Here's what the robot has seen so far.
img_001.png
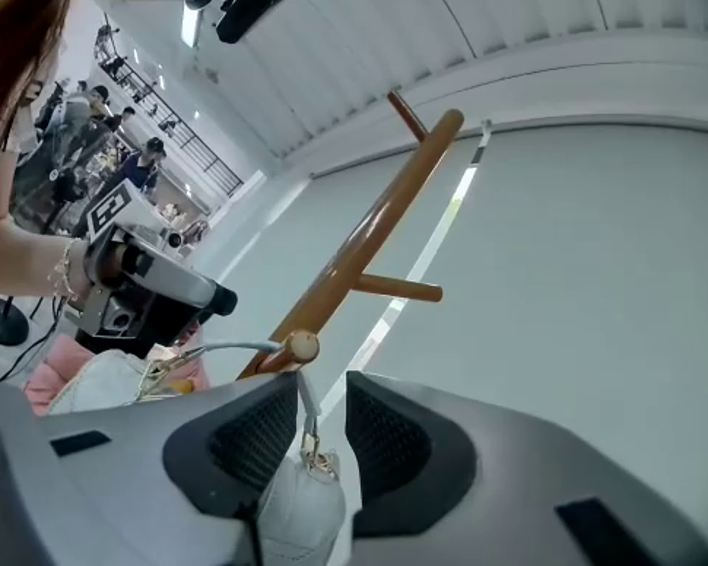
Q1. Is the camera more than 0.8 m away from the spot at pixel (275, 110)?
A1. Yes.

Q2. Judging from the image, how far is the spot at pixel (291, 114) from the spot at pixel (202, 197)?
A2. Approx. 5.38 m.

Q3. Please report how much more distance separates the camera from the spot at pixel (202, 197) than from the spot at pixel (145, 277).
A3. Approx. 5.30 m.

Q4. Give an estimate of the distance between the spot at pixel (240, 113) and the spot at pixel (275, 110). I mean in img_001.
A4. Approx. 0.74 m.

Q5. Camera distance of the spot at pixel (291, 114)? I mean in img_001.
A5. Approx. 1.85 m.

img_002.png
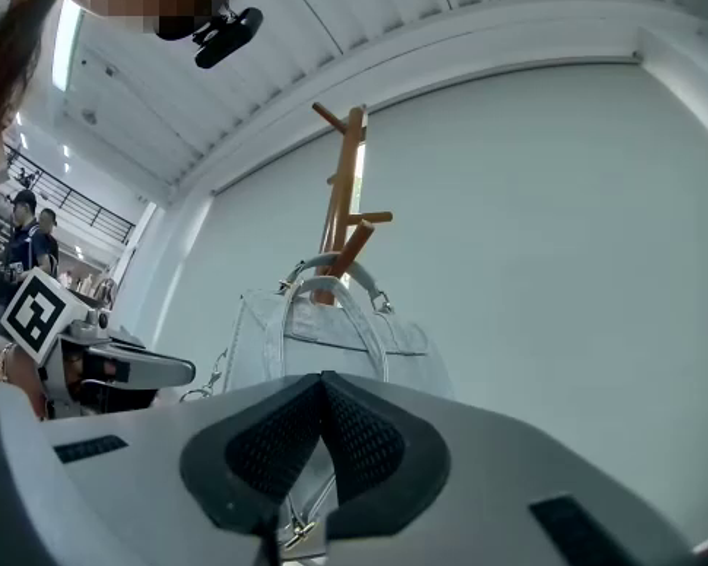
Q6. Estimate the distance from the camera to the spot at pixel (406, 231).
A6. Approx. 0.73 m.

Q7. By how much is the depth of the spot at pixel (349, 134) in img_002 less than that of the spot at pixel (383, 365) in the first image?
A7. 0.19 m.

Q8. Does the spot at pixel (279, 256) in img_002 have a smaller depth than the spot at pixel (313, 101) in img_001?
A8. Yes.

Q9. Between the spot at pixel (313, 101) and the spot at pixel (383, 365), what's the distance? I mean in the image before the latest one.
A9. Approx. 2.16 m.

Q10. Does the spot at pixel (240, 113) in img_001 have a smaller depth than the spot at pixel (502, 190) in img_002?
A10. No.

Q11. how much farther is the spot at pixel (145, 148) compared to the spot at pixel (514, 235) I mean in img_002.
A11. Approx. 0.95 m.

